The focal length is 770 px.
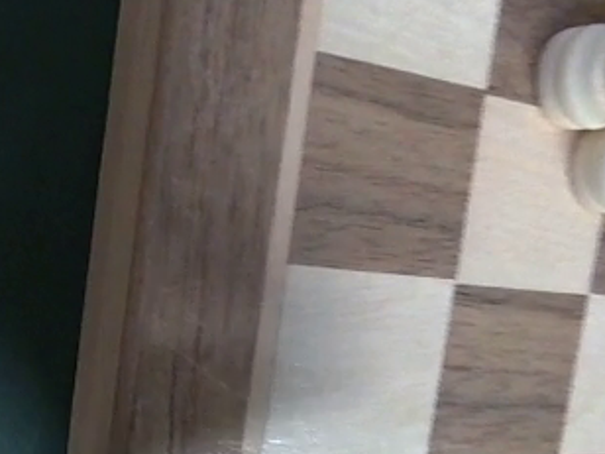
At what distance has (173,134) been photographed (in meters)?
0.10

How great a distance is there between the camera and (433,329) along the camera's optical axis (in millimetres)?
122

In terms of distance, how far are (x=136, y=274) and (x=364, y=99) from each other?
0.133 ft

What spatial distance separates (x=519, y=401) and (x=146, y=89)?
81 millimetres

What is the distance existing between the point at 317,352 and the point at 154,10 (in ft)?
0.17

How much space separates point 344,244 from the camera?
0.368ft

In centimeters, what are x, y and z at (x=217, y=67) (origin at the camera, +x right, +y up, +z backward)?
(-1.1, 2.0, -10.0)

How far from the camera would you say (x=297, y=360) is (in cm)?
11.0

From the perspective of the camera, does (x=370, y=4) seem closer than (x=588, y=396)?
Yes

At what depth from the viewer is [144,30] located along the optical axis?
4.09 inches

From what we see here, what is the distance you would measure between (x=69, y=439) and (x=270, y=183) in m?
0.05

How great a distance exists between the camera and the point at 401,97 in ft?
0.38

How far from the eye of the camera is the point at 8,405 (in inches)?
4.53

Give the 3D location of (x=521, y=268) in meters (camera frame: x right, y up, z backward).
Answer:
(0.036, -0.007, -0.129)

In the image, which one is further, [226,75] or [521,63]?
[521,63]

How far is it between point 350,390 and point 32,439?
51mm

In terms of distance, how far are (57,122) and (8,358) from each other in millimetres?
37

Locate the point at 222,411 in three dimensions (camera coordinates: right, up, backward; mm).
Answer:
(-11, -26, -105)

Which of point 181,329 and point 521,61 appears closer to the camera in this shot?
point 181,329

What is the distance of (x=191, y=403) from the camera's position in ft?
0.34

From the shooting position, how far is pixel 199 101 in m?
0.10
